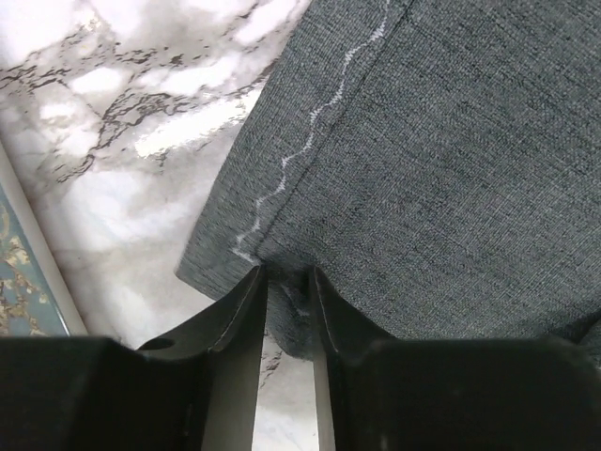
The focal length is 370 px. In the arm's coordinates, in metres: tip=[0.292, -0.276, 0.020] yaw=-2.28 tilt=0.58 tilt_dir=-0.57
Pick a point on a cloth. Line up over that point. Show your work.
Cloth: pixel (414, 157)
Where the gripper would land: (288, 273)
Error right in the picture: about 0.047 m
Error up in the picture: about 0.047 m
Picture right, in the arm's axes = (cos(yaw), sin(yaw)) = (cos(-2.28), sin(-2.28)) = (-0.651, -0.759)
Picture up, in the arm's axes = (-sin(yaw), cos(yaw)) = (0.759, -0.651)
Move = error right * picture right + error up * picture up = 0.047 * (-0.651, -0.759) + 0.047 * (0.759, -0.651) = (0.005, -0.066) m
Goal = tip + move = (0.292, -0.276) + (0.005, -0.066) = (0.297, -0.342) m
Length of the move = sqrt(0.005^2 + (-0.066)^2) = 0.066 m
Lined up already (within 0.02 m)? 0.066 >= 0.02, so no
